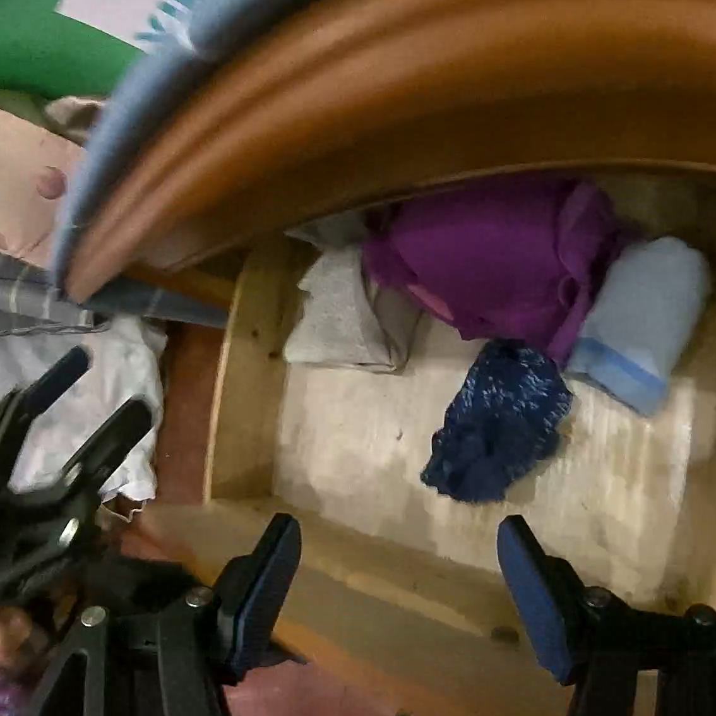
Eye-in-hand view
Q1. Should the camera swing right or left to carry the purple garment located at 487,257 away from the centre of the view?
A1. left

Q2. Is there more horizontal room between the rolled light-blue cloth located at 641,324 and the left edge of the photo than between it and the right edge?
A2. yes

